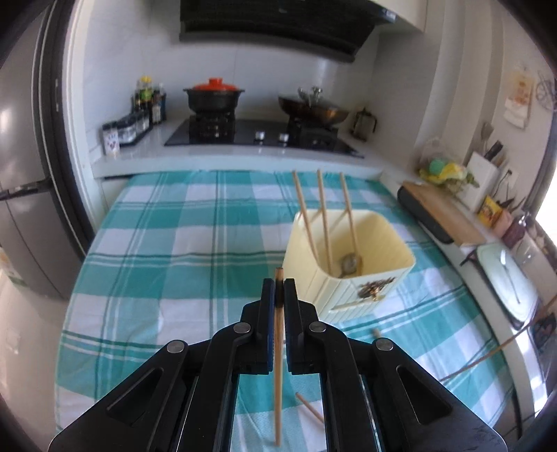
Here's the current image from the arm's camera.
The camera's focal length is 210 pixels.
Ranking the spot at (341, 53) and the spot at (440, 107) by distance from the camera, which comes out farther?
The spot at (341, 53).
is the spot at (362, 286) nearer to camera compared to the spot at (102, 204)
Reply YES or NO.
YES.
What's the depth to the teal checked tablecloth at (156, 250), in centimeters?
Roughly 35.6 centimeters.
